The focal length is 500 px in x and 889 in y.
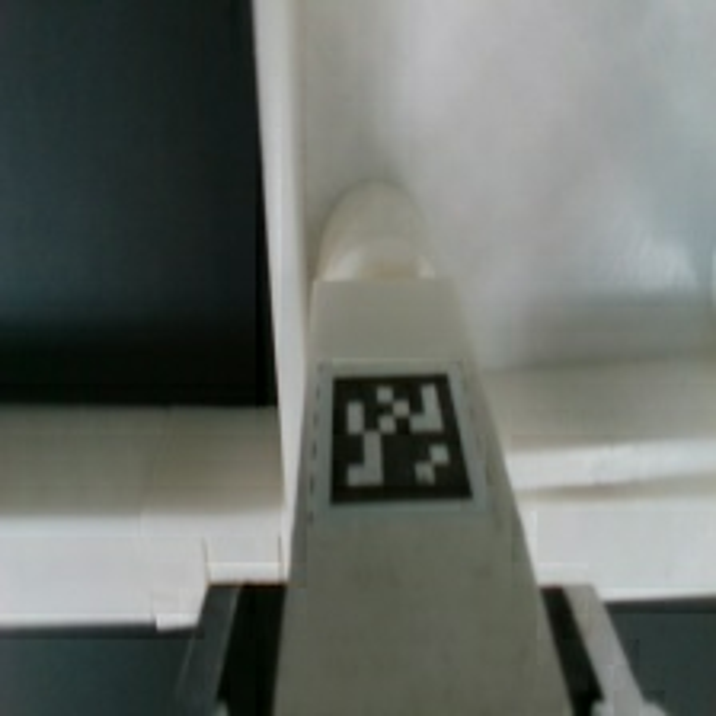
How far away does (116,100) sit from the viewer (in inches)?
5.11

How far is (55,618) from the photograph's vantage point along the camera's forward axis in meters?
0.134

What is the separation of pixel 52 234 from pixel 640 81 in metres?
0.160

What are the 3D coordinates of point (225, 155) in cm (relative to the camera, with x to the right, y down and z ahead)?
(-3.7, -3.0, 13.5)

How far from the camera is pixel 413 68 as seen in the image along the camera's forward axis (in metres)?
0.131

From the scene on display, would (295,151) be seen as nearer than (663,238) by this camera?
Yes

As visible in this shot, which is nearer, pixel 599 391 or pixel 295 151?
pixel 295 151

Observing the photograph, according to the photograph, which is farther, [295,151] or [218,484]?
[218,484]

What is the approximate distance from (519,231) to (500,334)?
19mm

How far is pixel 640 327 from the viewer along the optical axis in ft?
0.505

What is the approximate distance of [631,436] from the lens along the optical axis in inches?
5.44

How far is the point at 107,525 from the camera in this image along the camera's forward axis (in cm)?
12.9

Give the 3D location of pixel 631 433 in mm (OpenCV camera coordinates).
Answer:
(73, 12, 139)

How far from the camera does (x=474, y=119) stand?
135 mm

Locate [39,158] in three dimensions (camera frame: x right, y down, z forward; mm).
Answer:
(-85, -29, 133)

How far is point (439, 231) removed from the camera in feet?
0.468

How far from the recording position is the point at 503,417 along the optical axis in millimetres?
142

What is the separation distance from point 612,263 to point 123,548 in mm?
142

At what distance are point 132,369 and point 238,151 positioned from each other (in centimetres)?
5.0

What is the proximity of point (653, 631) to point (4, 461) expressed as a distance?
214 mm

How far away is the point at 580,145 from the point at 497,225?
0.081ft
